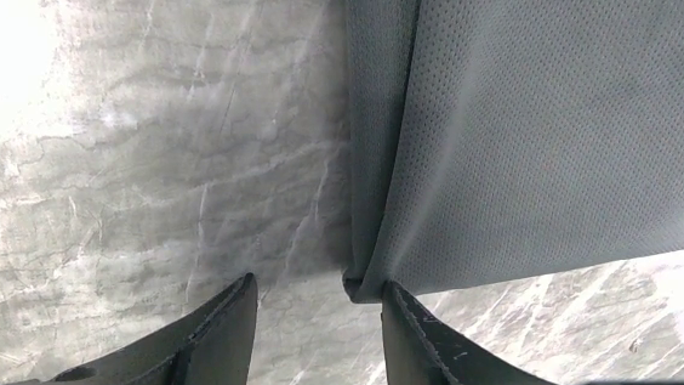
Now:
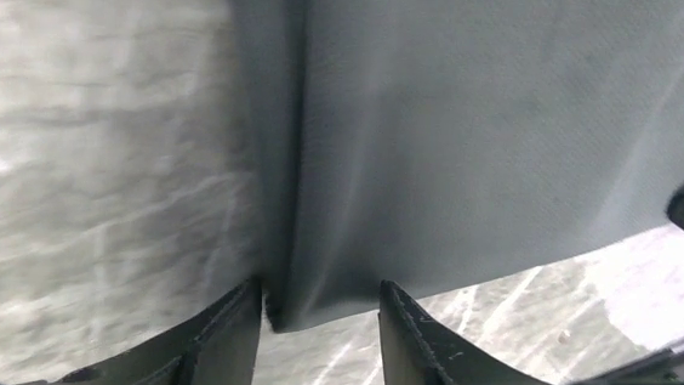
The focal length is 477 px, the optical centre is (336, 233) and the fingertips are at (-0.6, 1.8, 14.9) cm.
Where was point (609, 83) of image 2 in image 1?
out of view
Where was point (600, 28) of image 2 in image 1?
out of view
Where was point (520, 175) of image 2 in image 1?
[611, 159]
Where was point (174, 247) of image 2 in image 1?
[268, 211]
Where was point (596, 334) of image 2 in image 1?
[670, 346]
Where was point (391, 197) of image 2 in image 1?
[477, 176]
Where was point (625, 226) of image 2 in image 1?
out of view
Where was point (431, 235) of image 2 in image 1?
[511, 219]
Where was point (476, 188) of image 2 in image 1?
[560, 174]
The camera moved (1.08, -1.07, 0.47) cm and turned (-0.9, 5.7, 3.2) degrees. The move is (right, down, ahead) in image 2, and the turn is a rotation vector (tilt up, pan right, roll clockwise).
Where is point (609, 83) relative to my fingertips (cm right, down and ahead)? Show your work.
Match in image 1: out of view, so can't triangulate
Depth by eye: about 14.7 cm
Right of the camera = (x - centre x) * depth / focal length = (609 - 336) * 14.7 / 477 = 8.4 cm
Down from the camera = (y - centre y) * depth / focal length = (83 - 233) * 14.7 / 477 = -4.6 cm
Offset = (right, down, depth) - fingertips = (8.4, -4.6, 14.7) - (-0.6, 1.8, 14.9) = (9.0, -6.4, -0.2) cm
Is that point where the fingertips would close? no
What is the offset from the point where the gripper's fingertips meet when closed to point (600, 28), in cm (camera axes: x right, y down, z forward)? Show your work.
Match in image 1: out of view, so can't triangulate
Depth by eye: about 13.3 cm
Right of the camera: about 7.5 cm
Down from the camera: about -5.8 cm
Offset = (right, down, depth) - fingertips = (7.5, -5.8, 13.3) - (-0.6, 1.8, 14.9) = (8.1, -7.6, -1.6) cm
Is that point where the fingertips would close? no
